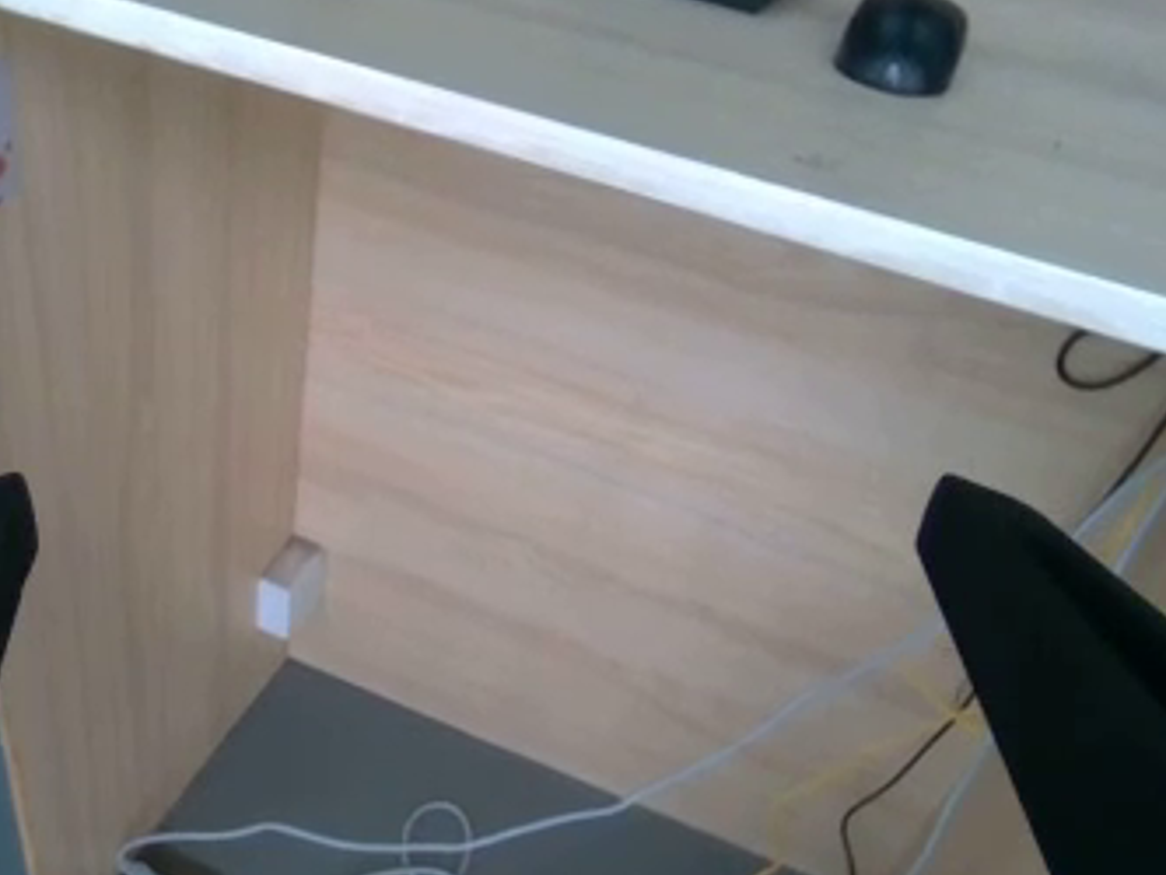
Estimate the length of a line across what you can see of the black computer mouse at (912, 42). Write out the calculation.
Real span ≈ 4.8 cm
Endpoints: (848, 21), (957, 58)
Apparent span = √((957 − 848)² + (58 − 21)²) = 115 px
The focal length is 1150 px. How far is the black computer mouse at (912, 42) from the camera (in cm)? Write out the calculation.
Depth = focal length × real span / apparent span = 1150 × 4.8 / 115 = 48.0 cm
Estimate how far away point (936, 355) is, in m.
0.98
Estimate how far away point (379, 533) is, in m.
1.31
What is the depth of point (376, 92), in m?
0.36
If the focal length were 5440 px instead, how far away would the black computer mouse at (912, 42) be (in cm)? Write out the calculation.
Depth = focal length × real span / apparent span = 5440 × 4.8 / 115 = 227.1 cm
